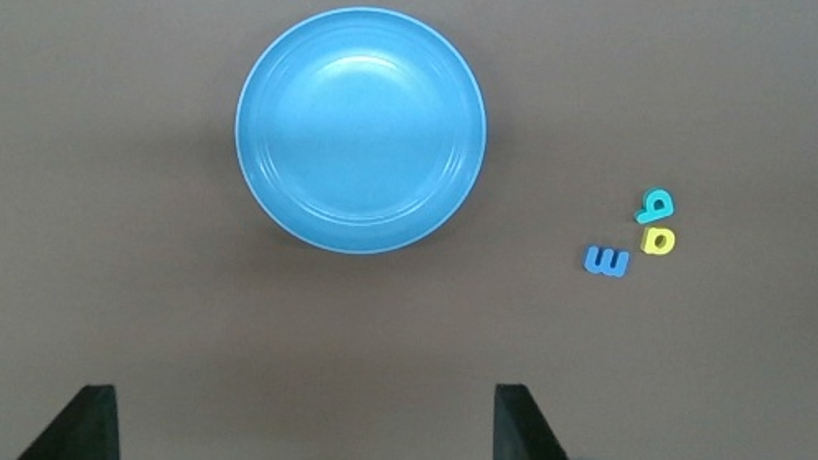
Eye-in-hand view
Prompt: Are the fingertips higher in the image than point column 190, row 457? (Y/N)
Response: Y.

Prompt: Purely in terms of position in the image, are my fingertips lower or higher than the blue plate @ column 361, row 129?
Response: In the image, the fingertips appear lower than the blue plate @ column 361, row 129.

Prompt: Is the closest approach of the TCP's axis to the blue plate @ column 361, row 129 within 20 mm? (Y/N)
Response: N

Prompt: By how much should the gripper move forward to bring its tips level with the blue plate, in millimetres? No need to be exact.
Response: Looking down the gripper's axis, the fingertips are behind the blue plate by 364 mm.

